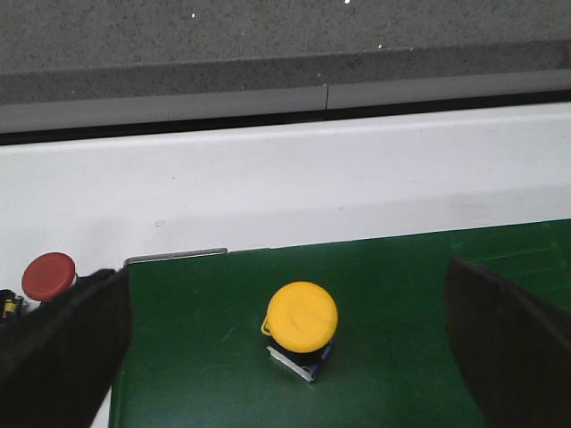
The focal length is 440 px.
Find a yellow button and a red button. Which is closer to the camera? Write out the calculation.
Yellow button: at (300, 321), depth ≈ 24.9 cm
Red button: at (50, 274), depth ≈ 31.9 cm
Compare the depths: 24.9 < 31.9
Closer to the camera: yellow button
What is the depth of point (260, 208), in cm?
43.2
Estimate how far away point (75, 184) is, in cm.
45.3
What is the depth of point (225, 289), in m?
0.316
